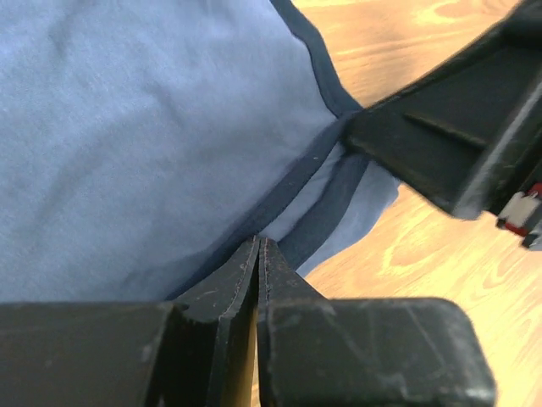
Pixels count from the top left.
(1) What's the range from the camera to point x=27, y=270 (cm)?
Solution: Somewhere near 11.2 centimeters.
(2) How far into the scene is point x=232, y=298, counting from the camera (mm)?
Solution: It's about 81 millimeters away.
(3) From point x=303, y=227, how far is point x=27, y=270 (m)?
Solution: Around 0.113 meters, point to point.
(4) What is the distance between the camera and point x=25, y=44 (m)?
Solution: Around 0.109 meters.
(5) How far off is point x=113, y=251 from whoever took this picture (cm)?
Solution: It's roughly 12.6 centimeters from the lens.
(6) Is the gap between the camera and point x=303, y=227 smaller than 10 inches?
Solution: yes
